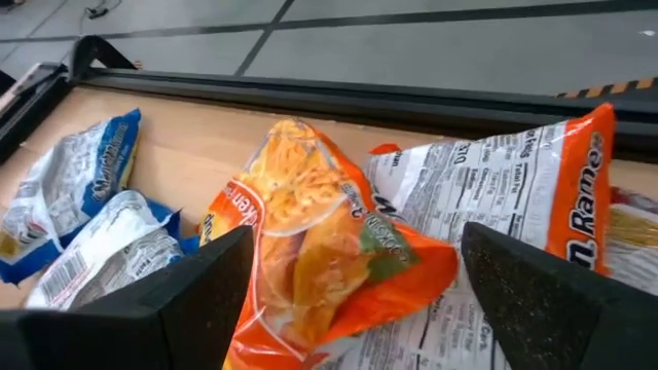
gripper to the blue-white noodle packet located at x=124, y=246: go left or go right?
I'm going with left.
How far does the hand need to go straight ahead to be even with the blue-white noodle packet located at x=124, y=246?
The blue-white noodle packet located at x=124, y=246: 3.4 in.
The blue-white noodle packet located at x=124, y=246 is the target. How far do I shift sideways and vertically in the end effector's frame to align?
Move the gripper 5.5 in to the left and 2.1 in down.
